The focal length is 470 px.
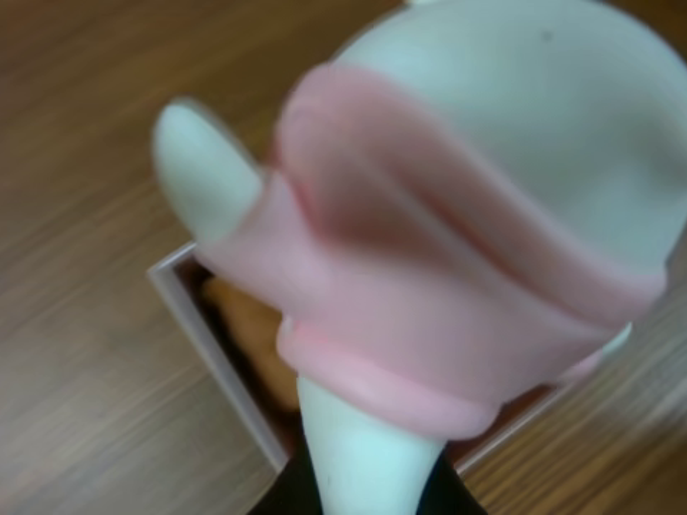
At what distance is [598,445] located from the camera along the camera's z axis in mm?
342

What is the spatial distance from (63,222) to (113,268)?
52 mm

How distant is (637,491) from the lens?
13.27 inches

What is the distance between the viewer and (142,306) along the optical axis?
35.3 cm

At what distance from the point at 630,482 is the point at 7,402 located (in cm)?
46.0

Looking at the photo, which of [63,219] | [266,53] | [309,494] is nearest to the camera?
[309,494]

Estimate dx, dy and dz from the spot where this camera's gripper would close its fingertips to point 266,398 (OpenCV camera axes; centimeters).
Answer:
(-4.9, 4.8, 17.7)

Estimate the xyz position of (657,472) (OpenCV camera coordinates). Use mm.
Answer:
(243, 167, 340)

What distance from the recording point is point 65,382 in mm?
343

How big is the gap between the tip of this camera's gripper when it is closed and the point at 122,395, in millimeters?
304

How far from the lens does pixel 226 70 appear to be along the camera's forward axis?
1.268ft

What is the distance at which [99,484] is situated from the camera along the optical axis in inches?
13.08

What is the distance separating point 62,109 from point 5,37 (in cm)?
7.6

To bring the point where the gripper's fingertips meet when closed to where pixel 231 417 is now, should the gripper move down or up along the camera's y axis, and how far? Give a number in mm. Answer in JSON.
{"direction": "down", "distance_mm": 82}

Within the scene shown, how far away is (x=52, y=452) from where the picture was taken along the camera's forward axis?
335 mm

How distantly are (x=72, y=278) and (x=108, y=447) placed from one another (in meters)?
0.125

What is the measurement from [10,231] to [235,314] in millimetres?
209

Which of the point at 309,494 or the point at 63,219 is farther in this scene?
the point at 63,219

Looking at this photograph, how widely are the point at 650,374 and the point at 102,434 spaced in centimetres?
41.7

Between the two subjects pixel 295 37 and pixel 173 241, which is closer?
pixel 173 241

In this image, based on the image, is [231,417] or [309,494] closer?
[309,494]

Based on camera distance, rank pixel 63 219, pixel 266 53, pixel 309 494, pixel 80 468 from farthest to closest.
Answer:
1. pixel 266 53
2. pixel 63 219
3. pixel 80 468
4. pixel 309 494

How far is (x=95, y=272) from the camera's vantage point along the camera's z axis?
1.170ft

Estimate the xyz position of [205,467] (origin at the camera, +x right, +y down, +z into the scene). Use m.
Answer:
(-0.098, 0.149, 0.336)

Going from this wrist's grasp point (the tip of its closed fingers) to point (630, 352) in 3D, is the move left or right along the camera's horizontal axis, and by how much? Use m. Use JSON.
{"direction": "right", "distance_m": 0.225}

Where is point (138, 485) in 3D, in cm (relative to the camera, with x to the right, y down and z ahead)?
(-14.3, 16.0, 33.3)

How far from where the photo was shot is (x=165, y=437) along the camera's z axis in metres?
0.338
